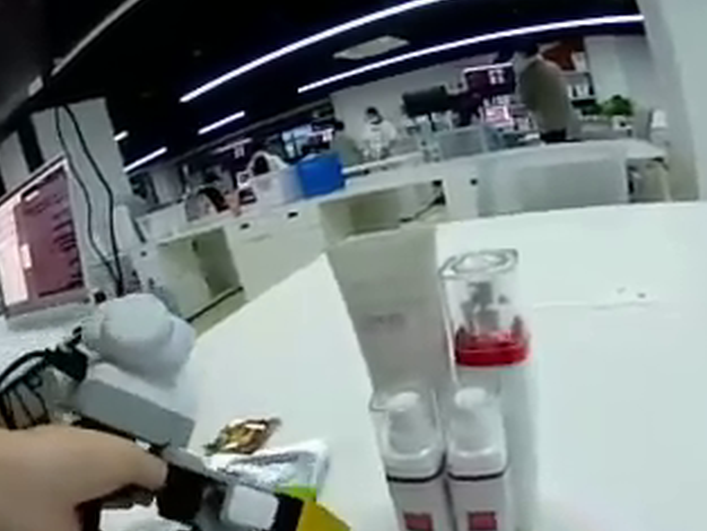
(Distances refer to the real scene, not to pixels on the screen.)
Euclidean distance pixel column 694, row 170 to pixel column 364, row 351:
2.7 m.
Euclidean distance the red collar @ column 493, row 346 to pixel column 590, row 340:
0.3 m.
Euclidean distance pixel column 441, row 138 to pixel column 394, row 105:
2.0 m.
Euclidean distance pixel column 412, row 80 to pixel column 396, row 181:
3.2 m.
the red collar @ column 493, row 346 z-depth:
0.2 m.
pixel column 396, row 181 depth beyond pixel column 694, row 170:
0.8 m.
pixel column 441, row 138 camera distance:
3.9 m.
